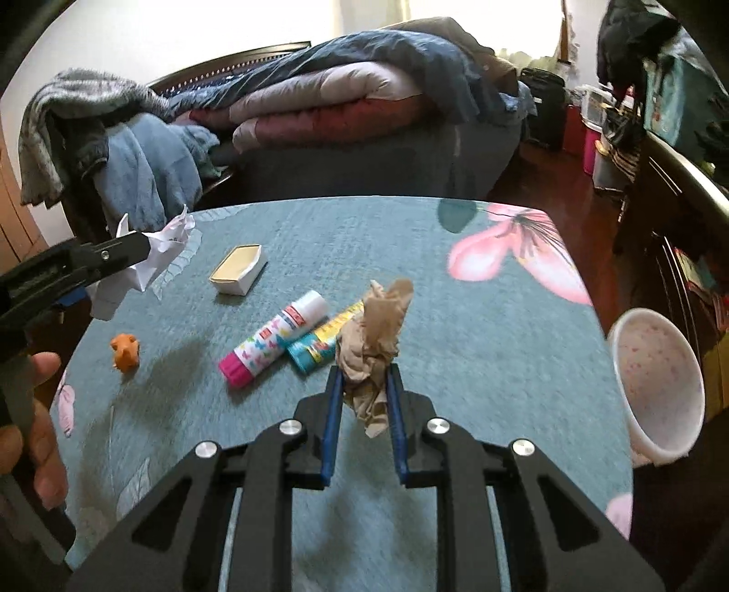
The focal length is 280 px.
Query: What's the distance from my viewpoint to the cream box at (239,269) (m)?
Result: Roughly 0.231 m.
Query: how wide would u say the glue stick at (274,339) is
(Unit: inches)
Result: Roughly 0.9 in.
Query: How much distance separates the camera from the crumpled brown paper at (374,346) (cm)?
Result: Roughly 10.9 cm.
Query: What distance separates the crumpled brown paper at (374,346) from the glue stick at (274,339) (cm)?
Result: Roughly 9.2 cm.
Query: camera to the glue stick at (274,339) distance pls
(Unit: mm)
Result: Roughly 175 mm.
